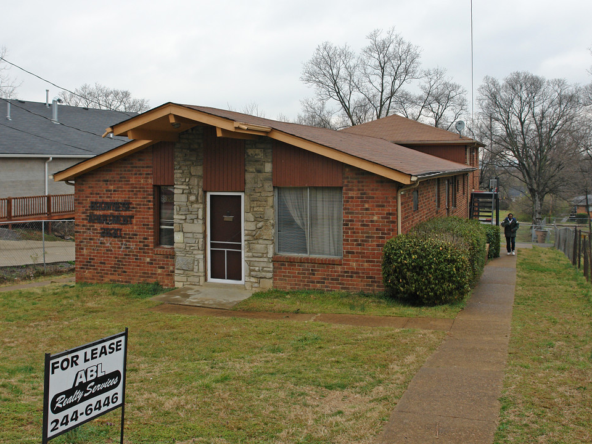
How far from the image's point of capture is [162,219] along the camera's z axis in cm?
1270

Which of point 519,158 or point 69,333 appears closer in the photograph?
point 69,333

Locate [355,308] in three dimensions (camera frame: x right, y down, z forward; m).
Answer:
(1.04, 1.50, 10.04)

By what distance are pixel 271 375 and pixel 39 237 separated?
19.2m

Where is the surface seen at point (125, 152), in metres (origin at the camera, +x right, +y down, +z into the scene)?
(-3.69, -1.51, 12.31)

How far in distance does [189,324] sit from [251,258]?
287 cm

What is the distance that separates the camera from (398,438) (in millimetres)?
4855

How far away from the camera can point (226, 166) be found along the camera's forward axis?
1181cm

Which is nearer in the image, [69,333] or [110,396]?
[110,396]

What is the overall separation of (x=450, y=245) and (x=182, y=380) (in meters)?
5.73

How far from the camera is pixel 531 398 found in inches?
221

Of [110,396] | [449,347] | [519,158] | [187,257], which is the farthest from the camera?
[519,158]

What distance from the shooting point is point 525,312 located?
31.9 feet

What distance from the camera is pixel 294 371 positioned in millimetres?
6595

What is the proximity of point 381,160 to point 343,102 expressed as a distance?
48.7 meters

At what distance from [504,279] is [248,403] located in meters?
9.83

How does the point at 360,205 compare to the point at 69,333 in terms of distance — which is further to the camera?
the point at 360,205

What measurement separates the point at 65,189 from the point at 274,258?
62.4ft

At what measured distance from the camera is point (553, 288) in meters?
12.4

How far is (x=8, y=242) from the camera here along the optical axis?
2010 cm

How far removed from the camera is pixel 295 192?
37.9 ft

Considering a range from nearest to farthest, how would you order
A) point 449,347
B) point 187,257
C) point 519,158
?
point 449,347
point 187,257
point 519,158

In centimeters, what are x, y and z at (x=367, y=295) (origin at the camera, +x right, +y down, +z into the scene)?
(134, 138, 1085)
